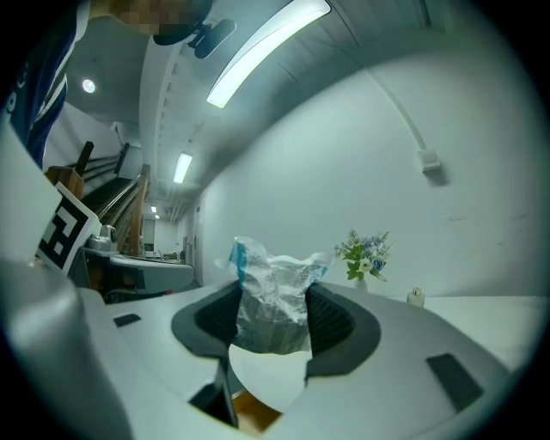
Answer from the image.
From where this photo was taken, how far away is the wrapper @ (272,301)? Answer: 7.2 cm from the camera.
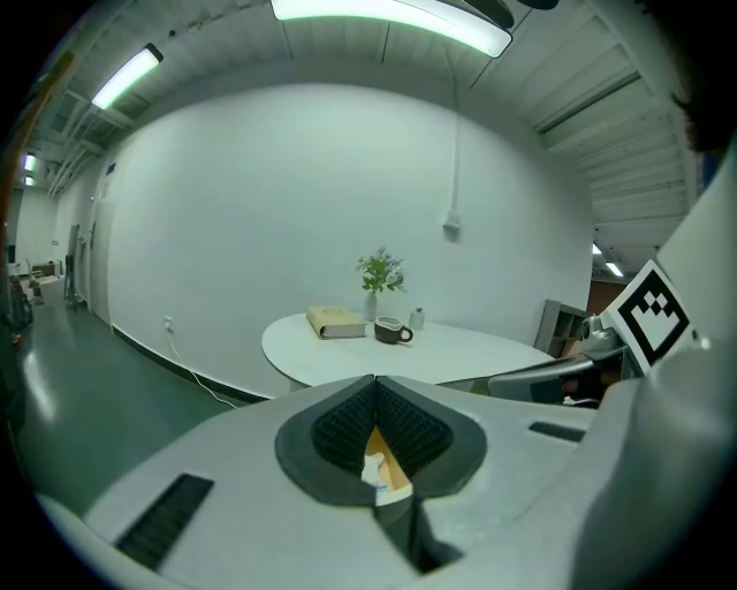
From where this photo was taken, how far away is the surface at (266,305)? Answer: 85.7 cm from the camera.
